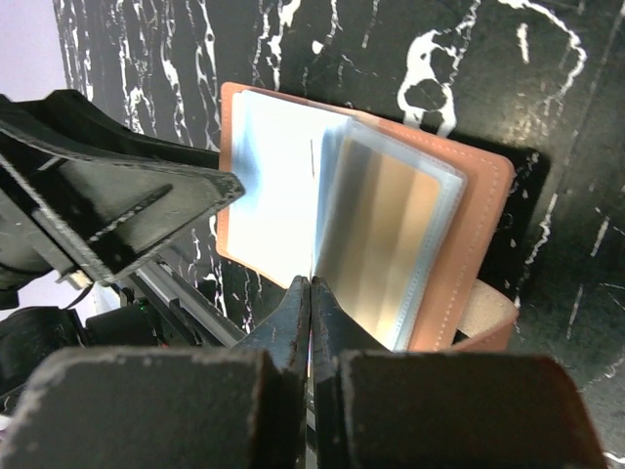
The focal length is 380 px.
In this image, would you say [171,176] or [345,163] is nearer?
[345,163]

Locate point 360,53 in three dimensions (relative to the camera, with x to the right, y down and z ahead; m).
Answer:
(0.018, -0.077, 0.158)

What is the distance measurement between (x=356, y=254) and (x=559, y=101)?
8.7 centimetres

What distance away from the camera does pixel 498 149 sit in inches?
4.99

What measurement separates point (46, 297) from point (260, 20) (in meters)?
0.612

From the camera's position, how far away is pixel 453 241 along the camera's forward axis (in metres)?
0.131

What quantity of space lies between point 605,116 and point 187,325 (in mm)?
350

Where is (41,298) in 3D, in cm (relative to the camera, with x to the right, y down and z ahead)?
(-43.9, 9.5, 60.4)

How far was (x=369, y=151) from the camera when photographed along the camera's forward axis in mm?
151

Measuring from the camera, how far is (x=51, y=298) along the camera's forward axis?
0.612 metres

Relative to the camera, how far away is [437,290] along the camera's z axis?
0.138m

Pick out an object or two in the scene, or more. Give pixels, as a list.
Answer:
- clear sleeves (391, 244)

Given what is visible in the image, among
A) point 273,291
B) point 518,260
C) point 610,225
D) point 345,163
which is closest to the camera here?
point 610,225

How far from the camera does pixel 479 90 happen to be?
127 mm

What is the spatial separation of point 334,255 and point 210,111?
148 mm

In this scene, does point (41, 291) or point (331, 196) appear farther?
point (41, 291)

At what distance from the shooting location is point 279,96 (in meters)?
0.193

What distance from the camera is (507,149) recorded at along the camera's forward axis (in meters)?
0.125
